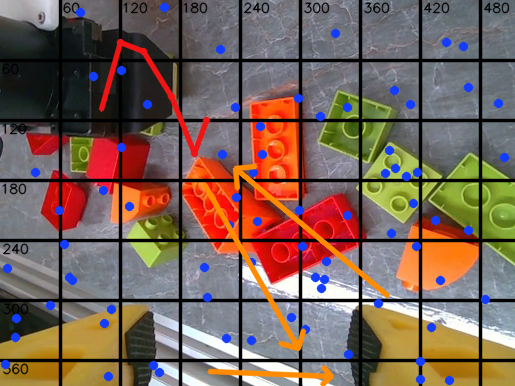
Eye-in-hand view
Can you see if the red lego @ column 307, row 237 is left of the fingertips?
No
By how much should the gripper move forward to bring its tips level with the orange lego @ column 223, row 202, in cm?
15.0
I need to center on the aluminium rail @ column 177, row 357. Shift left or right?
left
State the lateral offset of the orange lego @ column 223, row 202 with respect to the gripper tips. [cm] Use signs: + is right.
-1.8
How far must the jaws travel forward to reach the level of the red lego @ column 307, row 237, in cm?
12.7
